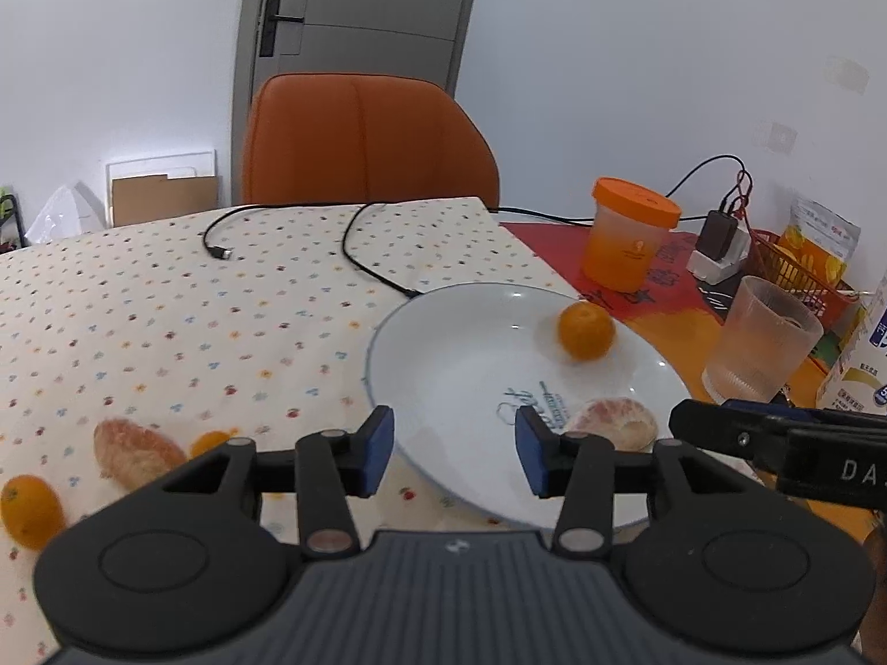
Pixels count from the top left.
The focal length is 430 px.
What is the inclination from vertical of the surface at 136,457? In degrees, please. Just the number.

64

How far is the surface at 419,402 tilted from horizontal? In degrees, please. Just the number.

38

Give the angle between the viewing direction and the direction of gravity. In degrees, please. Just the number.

54

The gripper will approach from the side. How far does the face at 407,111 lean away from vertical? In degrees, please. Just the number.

27

